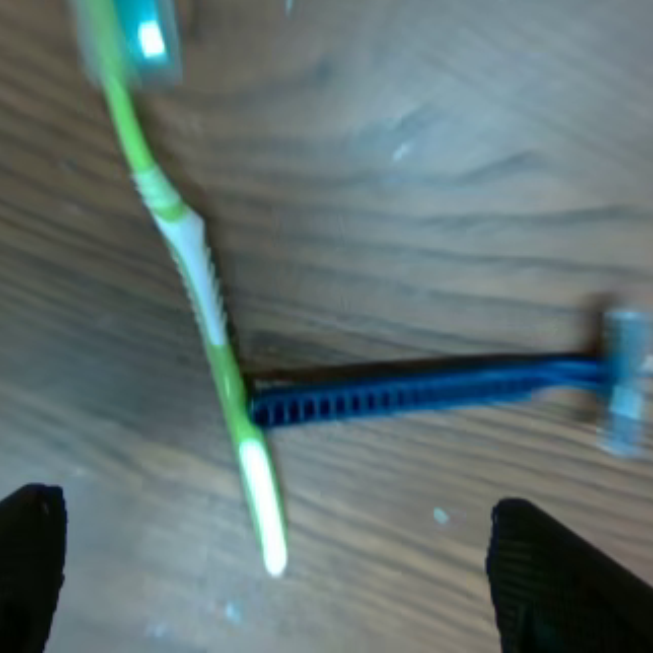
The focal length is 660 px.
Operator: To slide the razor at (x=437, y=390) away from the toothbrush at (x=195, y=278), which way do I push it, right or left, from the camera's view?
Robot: right
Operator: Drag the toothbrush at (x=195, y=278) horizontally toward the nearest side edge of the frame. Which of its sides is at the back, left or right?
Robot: right
